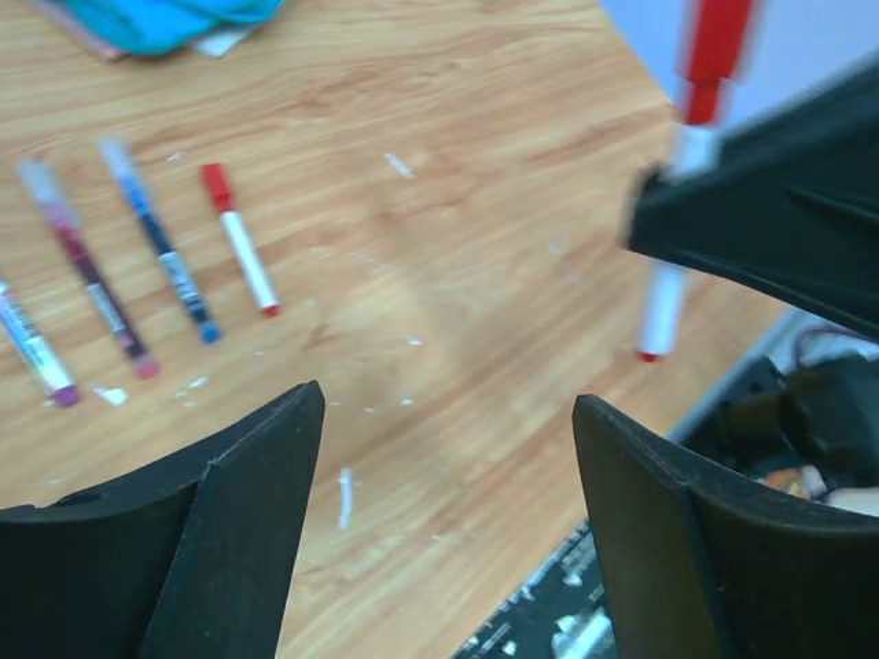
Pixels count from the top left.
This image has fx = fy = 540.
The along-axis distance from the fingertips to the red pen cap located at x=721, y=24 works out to 0.035 m.
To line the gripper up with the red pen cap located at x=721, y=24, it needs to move 0.055 m to the right.
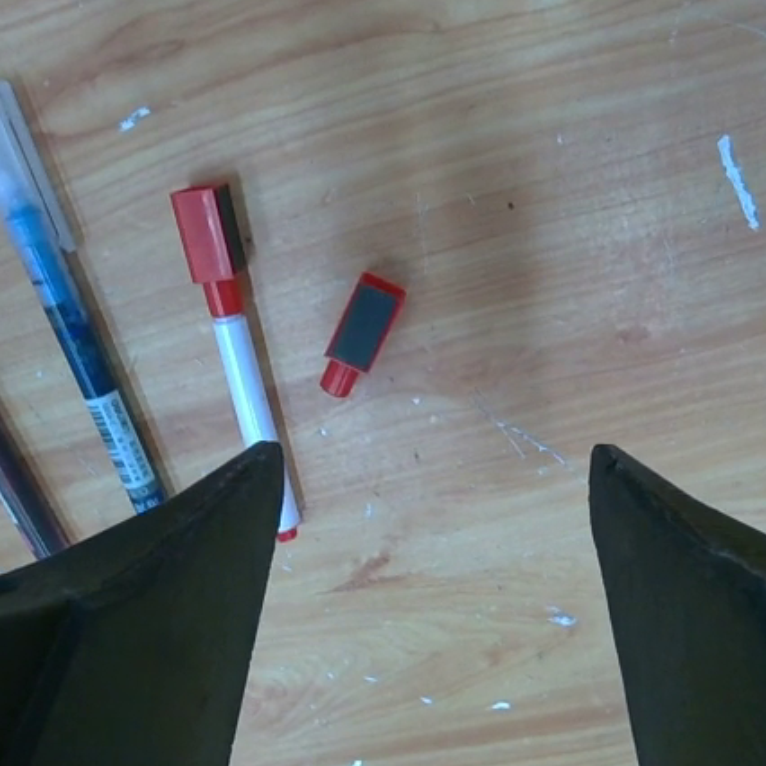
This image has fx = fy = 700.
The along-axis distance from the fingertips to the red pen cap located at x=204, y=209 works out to 0.060 m.
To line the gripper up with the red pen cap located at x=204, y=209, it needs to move 0.052 m to the left.
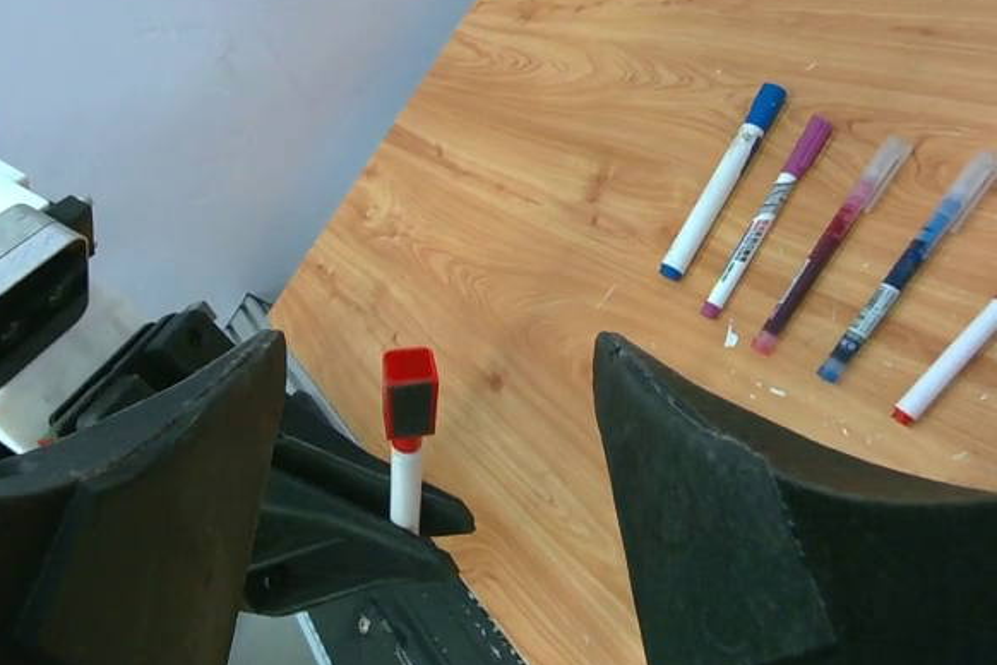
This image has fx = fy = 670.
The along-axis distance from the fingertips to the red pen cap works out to 0.005 m.
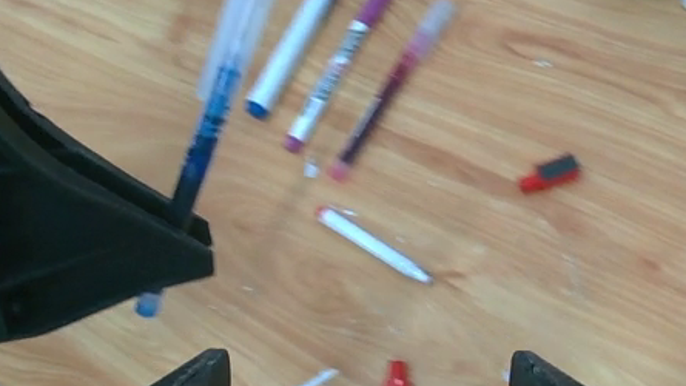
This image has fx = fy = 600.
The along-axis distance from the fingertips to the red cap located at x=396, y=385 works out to 0.088 m.
